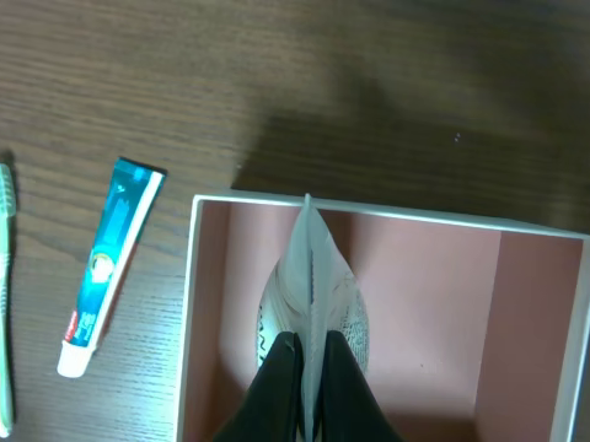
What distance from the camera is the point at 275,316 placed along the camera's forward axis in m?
0.105

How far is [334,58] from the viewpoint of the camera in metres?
0.261

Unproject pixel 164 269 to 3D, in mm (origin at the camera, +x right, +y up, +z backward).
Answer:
(-90, -33, -277)

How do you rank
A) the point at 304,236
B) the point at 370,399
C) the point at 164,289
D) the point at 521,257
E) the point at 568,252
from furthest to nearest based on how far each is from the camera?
1. the point at 164,289
2. the point at 521,257
3. the point at 568,252
4. the point at 304,236
5. the point at 370,399

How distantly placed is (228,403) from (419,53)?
10.82 inches

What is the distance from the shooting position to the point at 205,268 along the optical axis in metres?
0.211

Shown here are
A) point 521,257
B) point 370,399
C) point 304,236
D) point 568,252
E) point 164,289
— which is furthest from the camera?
point 164,289

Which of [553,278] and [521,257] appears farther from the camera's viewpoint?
[521,257]

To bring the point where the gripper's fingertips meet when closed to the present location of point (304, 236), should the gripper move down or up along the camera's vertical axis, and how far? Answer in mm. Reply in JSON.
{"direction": "up", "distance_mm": 31}

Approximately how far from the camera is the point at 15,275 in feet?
0.912

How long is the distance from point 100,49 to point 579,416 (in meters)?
0.425

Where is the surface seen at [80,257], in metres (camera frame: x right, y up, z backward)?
(-0.146, -0.025, -0.276)

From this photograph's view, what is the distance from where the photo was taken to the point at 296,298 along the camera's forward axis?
0.314 ft

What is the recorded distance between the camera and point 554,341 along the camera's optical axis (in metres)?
0.203

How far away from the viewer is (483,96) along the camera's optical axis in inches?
10.34

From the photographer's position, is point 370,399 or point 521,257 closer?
point 370,399

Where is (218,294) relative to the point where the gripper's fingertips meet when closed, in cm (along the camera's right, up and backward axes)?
(-5.3, -1.4, -17.1)

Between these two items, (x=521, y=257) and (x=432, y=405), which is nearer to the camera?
(x=521, y=257)

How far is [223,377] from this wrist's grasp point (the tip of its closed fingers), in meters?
0.209

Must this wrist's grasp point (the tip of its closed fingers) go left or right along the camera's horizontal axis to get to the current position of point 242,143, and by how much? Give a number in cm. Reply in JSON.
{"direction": "left", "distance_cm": 3.7}

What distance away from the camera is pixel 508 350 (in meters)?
0.248

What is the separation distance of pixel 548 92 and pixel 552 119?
1.8 cm

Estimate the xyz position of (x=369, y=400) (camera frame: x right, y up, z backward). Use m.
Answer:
(0.012, -0.028, -0.062)

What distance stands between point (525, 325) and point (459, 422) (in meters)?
0.100

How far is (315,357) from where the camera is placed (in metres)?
0.077

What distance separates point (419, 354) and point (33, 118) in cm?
30.8

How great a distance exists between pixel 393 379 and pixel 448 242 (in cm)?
10.6
